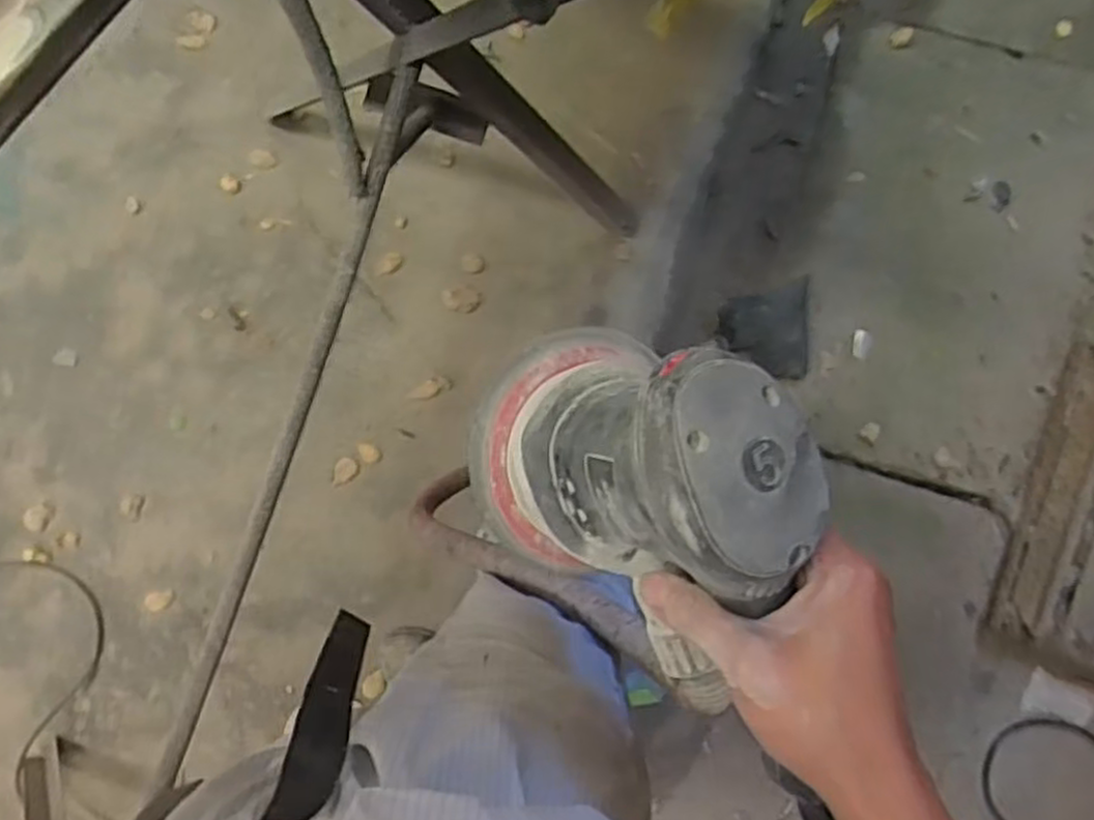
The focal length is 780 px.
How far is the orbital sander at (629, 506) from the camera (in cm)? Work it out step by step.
Edges: (514, 362), (789, 596)
Real size ≈ 17.4 cm
Size in pixels = √((789 − 514)² + (596 − 362)²) = 361 px
Distance from the camera = focal length × real size ÷ size in pixels = 780 × 17.4 ÷ 361 = 37.6 cm
